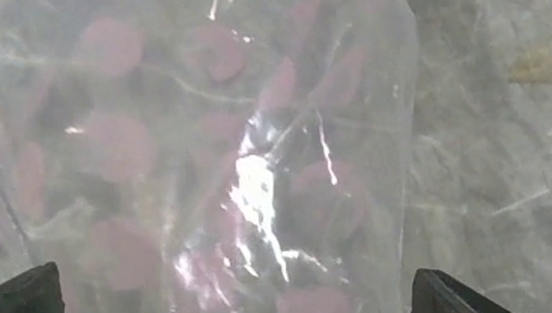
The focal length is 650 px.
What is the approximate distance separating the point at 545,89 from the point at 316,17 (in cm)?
8.7

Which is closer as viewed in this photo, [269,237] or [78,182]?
[269,237]

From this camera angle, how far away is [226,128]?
0.821 ft

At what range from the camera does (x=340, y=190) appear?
0.235 metres

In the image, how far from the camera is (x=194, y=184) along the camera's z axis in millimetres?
247

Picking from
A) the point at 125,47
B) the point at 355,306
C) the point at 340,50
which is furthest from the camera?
the point at 125,47

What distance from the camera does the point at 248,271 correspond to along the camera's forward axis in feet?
0.768

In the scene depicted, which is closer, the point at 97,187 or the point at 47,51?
the point at 97,187

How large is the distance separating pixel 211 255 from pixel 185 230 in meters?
0.014

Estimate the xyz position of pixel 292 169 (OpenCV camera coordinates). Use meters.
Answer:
(0.006, 0.005, 0.241)

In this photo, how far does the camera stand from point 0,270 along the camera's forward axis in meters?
0.256

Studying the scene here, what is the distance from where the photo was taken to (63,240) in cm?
25.3

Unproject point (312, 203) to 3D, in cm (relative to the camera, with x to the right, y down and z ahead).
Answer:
(1.3, 1.7, 23.6)

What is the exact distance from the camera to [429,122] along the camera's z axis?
23.4cm

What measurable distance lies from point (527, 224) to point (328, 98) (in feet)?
0.271

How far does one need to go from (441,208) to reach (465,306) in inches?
4.53

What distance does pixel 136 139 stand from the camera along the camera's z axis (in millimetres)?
258

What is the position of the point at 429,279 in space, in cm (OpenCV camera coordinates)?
(3.3, 2.6, 13.8)

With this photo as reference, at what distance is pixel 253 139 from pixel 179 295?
0.064m

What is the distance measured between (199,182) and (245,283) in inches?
1.67

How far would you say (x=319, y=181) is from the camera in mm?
237

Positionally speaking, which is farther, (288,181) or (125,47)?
(125,47)

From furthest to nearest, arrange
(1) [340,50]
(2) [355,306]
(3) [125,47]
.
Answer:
1. (3) [125,47]
2. (1) [340,50]
3. (2) [355,306]
